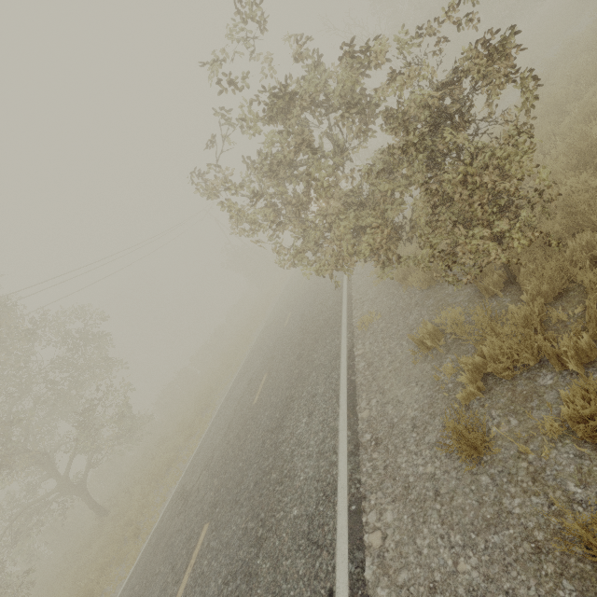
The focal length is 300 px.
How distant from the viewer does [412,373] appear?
5160 millimetres

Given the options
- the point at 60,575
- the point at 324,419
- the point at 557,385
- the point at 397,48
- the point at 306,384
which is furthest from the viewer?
the point at 60,575

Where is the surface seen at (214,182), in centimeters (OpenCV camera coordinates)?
(-199, -274, 705)

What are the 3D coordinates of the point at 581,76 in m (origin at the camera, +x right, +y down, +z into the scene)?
(8.14, -6.40, 8.59)

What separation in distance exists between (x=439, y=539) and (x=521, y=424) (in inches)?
57.8

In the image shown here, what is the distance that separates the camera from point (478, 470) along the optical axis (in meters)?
3.21

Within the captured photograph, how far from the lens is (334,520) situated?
3949mm

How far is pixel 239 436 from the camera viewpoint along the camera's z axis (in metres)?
8.31

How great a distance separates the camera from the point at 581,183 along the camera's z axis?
15.8 feet

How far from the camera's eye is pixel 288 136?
5.25 metres

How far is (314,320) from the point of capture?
11.1 meters

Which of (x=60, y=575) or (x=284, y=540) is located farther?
(x=60, y=575)

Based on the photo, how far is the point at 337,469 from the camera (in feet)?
15.1

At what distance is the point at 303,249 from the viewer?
7.23m

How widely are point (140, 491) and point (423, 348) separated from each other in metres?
13.4

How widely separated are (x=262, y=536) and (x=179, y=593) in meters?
2.07

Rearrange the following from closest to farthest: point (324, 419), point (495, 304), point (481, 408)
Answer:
point (481, 408) < point (495, 304) < point (324, 419)

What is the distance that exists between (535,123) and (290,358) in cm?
1085

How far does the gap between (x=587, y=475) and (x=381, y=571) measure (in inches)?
87.4

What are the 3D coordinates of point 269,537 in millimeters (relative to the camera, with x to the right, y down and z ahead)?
(-448, 3645, 4547)

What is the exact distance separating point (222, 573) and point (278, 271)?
34.6 meters

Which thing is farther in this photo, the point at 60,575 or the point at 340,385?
the point at 60,575

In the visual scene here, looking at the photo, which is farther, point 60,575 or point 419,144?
point 60,575
